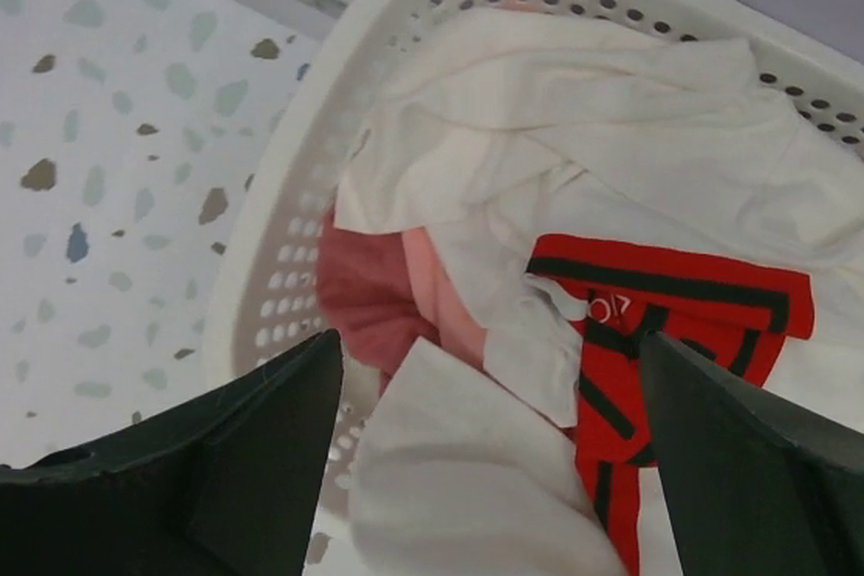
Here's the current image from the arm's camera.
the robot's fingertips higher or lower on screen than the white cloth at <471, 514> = higher
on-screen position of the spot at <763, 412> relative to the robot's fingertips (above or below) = below
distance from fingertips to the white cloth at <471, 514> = 10 centimeters
